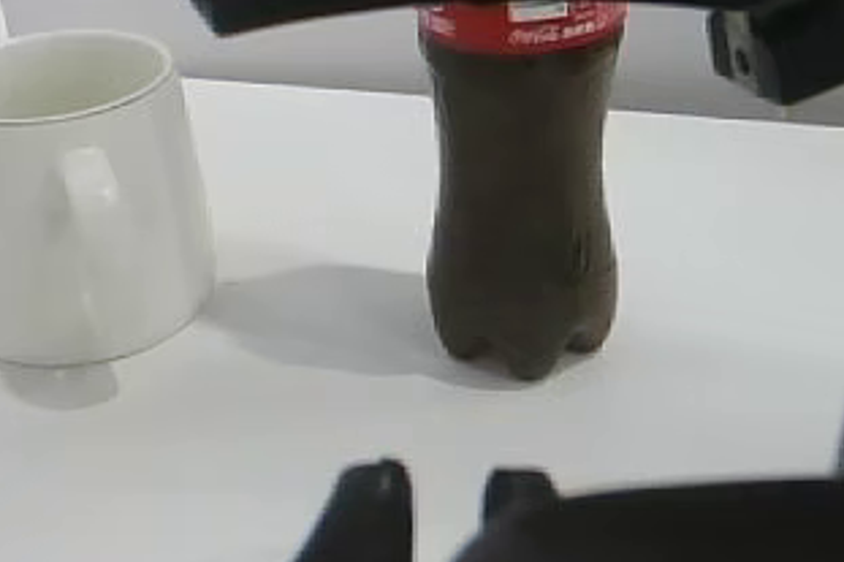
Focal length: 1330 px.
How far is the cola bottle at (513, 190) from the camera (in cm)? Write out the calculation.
True size ≈ 5.2 cm
Edge pixels: (438, 190), (603, 190)
Apparent size = 603 - 438 = 165 px
Depth = focal length × true size / apparent size = 1330 × 5.2 / 165 = 41.9 cm
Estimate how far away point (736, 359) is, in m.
0.436
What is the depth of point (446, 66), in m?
0.397
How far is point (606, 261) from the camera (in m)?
0.434
